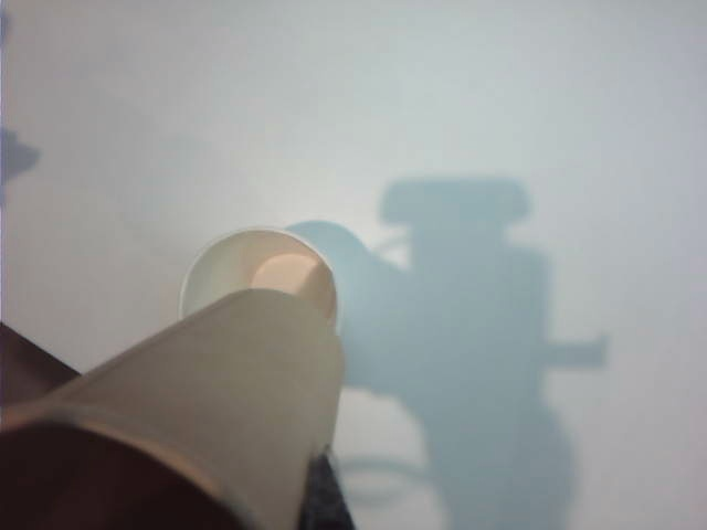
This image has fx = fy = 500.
pixel (443,512) z distance from camera (centimeters) = 31.8
lens-to-pixel (260,75) distance (centimeters) = 32.4
estimated depth of pixel (446,276) (centimeters) = 31.7
dist pixel (196,172) to pixel (446,276) (centimeters) = 17.5
depth of pixel (590,180) (centimeters) = 31.2
measured depth of pixel (196,172) (centimeters) = 32.6
